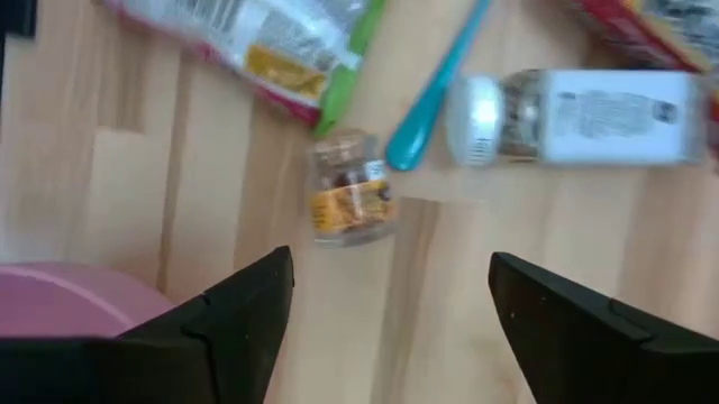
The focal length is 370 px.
(1) In image pixel coordinates, with x growing rightward, does the teal spoon at 433,88 have a larger x value than the white-capped bottle at 584,117?
Solution: No
(2) After rotating the image a quarter turn to the right, would the green-edged snack packet at 253,51 sit above or below the teal spoon at 433,88?
Solution: Above
(3) Pushing the white-capped bottle at 584,117 from its right side in the image, would it travel toward the middle or the edge of the photo?
Solution: The middle
(4) With y growing downward, would a filter keeping objects whose y is smaller than the y of the green-edged snack packet at 253,51 keep the small spice jar at 351,200?
Solution: No
